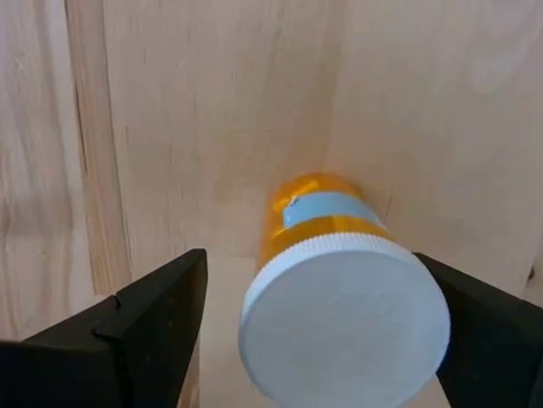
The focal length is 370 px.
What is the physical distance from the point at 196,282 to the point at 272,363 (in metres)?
0.031

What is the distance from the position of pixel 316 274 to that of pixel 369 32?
0.300 feet

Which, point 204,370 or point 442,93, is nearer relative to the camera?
point 442,93

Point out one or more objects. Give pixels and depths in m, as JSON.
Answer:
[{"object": "pill bottle", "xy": [337, 300], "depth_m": 0.069}]

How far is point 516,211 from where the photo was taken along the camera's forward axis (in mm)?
143

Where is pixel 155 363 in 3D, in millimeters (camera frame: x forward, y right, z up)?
(72, -23, -31)

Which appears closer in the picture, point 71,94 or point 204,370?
point 71,94

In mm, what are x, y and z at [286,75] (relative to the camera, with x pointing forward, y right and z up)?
(126, 5, 44)

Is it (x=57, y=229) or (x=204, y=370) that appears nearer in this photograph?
(x=57, y=229)

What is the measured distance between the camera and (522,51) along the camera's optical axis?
123 mm

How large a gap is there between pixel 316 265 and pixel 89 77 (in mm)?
106

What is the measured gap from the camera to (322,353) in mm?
72

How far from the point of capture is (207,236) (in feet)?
0.477

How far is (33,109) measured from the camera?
0.129 meters

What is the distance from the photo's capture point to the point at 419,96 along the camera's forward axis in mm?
128

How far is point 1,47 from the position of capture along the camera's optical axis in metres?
0.122

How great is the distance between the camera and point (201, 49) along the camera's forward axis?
123mm

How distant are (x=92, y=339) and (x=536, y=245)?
16.5 cm
